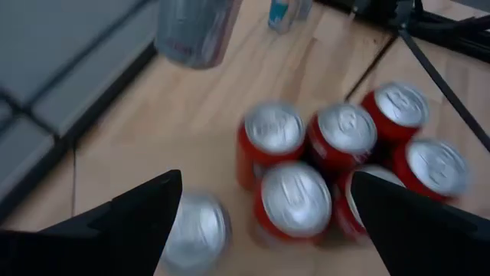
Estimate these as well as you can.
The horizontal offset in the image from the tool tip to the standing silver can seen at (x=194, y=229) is 0.047 m to the left.
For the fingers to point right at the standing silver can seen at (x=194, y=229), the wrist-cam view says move down.
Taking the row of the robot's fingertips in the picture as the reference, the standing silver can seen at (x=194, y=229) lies below it.
